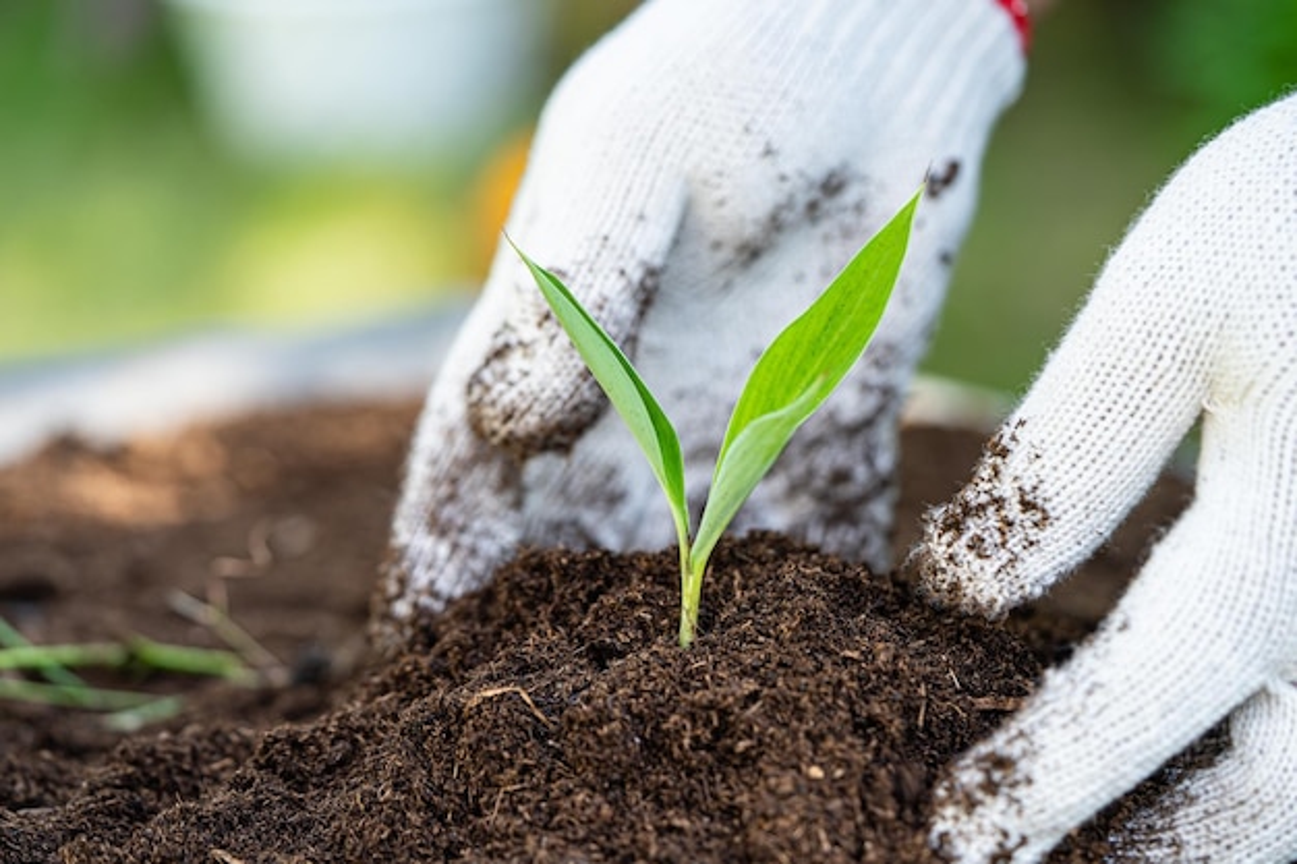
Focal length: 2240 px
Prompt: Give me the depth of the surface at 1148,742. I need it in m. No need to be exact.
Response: approx. 0.35 m

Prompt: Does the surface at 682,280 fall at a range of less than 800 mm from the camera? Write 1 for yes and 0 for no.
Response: 1

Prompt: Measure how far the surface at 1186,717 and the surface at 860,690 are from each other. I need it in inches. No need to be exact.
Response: approx. 2 in

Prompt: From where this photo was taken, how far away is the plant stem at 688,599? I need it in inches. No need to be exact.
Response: approx. 15 in

